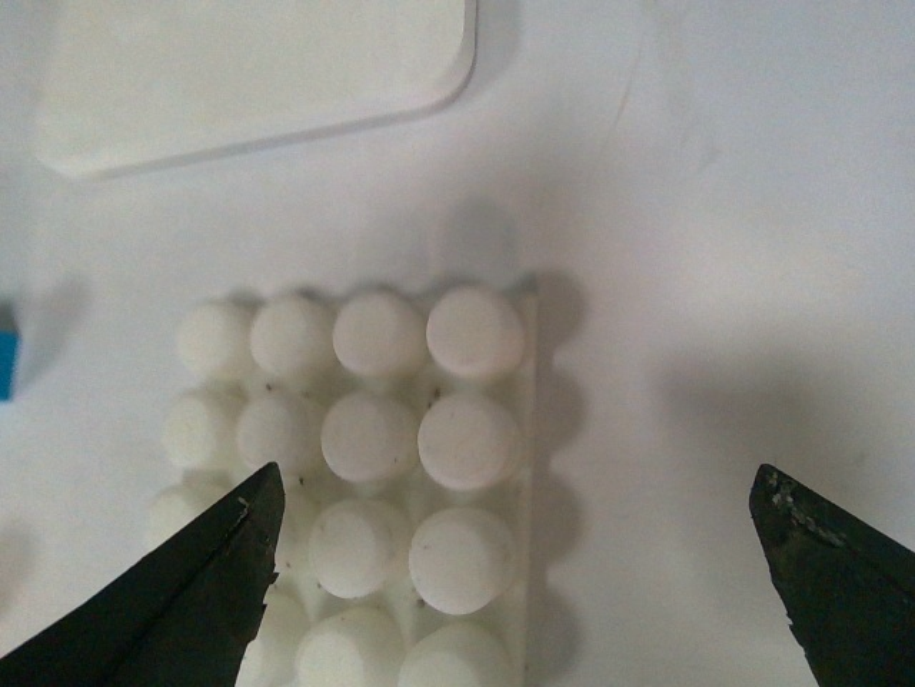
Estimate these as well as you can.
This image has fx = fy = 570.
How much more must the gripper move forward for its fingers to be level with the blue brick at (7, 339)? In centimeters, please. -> Roughly 14.9 cm.
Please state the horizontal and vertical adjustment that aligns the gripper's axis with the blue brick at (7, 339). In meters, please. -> Go 0.215 m left and 0.055 m down.
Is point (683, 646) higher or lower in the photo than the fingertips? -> In the photo, point (683, 646) appears lower than the fingertips.
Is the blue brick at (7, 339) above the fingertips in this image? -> Yes.
